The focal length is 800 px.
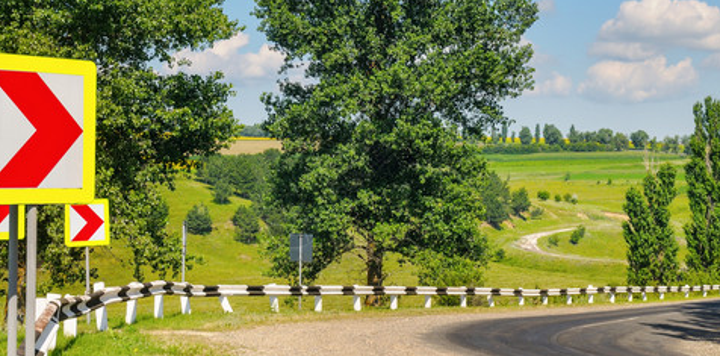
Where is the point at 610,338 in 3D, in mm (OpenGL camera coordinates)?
(5417, -3468, -17475)

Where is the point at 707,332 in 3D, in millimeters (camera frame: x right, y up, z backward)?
(8608, -3823, -20036)

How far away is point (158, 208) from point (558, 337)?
49.6ft

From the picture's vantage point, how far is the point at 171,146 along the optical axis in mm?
28111

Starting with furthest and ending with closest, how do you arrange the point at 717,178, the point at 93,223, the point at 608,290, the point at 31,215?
1. the point at 717,178
2. the point at 608,290
3. the point at 93,223
4. the point at 31,215

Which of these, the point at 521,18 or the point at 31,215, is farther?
the point at 521,18

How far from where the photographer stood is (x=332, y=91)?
28808mm

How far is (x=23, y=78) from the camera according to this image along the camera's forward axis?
14.4 feet

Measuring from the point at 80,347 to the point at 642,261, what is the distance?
51.1m

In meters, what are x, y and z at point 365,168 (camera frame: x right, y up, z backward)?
(0.20, 0.34, -29.95)

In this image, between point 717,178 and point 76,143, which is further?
point 717,178

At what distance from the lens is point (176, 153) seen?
28.5 metres

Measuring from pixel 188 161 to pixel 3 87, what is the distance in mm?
25630

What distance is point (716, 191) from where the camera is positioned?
185ft

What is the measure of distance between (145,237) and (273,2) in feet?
34.5

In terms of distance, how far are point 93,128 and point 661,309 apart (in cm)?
2895

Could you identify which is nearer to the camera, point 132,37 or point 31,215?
point 31,215

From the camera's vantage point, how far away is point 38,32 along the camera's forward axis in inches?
909

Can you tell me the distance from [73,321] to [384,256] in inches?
837

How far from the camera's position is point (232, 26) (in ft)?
95.7

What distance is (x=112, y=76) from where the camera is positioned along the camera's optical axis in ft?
82.6

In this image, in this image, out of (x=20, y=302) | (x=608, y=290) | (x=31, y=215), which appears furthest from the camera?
(x=608, y=290)

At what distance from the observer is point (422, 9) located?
30.8 m
